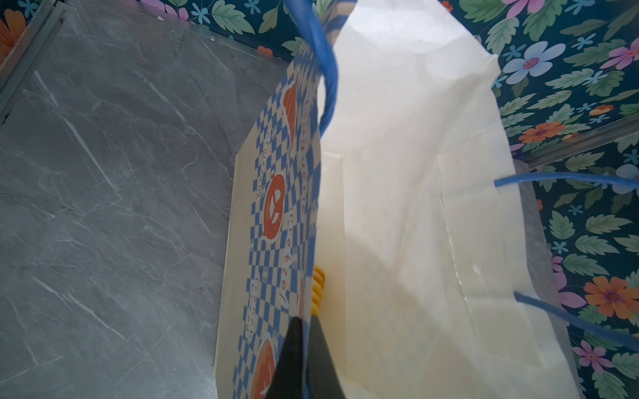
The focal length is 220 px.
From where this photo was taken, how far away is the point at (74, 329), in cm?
The distance from the camera to the point at (74, 329) comes out to 25.2 centimeters.
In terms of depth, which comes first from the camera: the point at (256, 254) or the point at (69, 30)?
Out of the point at (256, 254) and the point at (69, 30), closest to the camera is the point at (256, 254).
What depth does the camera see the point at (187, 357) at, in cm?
The camera is separated from the point at (187, 357) by 27.9 centimeters.
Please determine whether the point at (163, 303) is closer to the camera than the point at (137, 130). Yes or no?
yes
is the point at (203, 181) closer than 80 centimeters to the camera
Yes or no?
yes
